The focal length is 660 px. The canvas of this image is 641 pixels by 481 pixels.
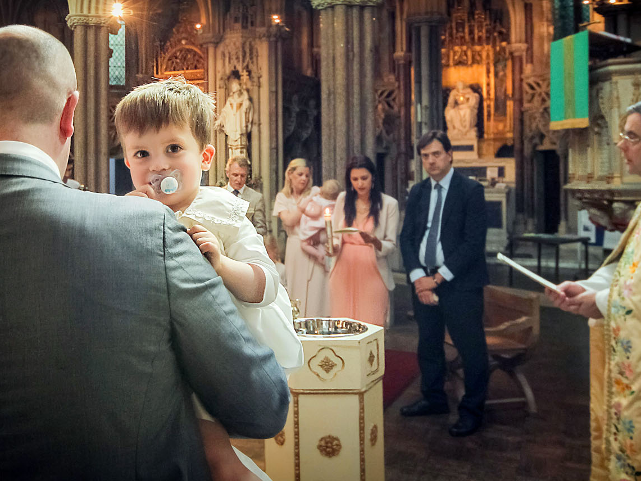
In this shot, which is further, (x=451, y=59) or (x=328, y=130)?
(x=451, y=59)

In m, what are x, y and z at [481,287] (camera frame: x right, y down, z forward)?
(0.88, 0.26, 3.64)

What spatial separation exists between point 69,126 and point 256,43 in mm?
9548

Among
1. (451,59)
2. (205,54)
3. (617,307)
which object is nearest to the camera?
(617,307)

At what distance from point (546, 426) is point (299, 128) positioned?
337 inches

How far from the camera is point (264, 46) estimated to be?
1009 cm

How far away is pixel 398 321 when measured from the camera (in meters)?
6.92

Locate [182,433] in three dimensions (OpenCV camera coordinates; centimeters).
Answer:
(-22, 30, 102)

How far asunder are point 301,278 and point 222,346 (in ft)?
13.6

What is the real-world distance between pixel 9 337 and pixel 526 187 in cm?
1334

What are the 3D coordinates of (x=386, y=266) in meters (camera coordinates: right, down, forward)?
(0.47, 0.19, 4.72)

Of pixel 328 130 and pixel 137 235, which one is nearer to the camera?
pixel 137 235

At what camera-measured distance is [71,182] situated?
4872 millimetres

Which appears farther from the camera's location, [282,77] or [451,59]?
[451,59]

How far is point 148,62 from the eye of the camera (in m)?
12.1

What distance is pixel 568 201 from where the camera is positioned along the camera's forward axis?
12819 mm

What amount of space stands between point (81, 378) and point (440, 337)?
10.4 feet

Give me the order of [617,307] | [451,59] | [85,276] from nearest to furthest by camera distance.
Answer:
[85,276] < [617,307] < [451,59]

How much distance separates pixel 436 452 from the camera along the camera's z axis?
335 cm

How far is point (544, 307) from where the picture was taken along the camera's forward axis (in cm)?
757

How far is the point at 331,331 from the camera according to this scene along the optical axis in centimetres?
269

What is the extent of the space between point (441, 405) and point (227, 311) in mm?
3172

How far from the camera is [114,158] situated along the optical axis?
1192 cm
